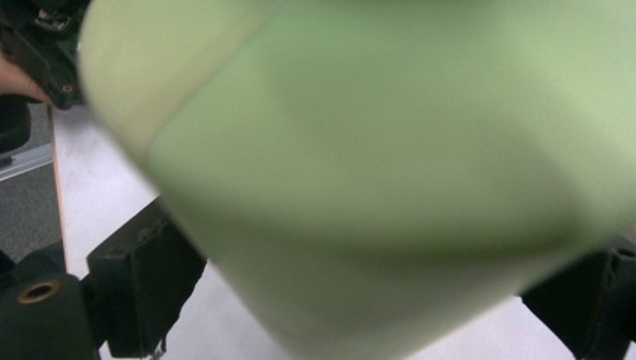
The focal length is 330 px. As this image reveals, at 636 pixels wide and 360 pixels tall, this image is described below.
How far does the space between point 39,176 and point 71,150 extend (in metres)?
1.005

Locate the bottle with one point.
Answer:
[375, 173]

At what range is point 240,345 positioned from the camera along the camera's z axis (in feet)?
0.599

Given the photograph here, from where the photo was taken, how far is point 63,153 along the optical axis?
0.268 meters

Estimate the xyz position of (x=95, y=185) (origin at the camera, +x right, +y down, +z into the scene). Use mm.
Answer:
(-171, 4, 249)

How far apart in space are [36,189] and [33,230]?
139mm

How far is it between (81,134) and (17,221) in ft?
3.142

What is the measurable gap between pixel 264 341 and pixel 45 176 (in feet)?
3.870

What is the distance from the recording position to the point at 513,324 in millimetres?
185

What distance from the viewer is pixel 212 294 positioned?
19.9 cm

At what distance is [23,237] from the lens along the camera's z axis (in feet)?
3.014

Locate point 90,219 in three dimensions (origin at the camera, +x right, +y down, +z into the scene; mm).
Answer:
(-162, 29, 232)

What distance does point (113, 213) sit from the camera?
9.22 inches

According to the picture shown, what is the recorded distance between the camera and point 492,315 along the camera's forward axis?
188 mm

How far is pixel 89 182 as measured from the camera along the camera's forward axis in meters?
0.251

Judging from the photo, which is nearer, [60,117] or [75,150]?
[75,150]
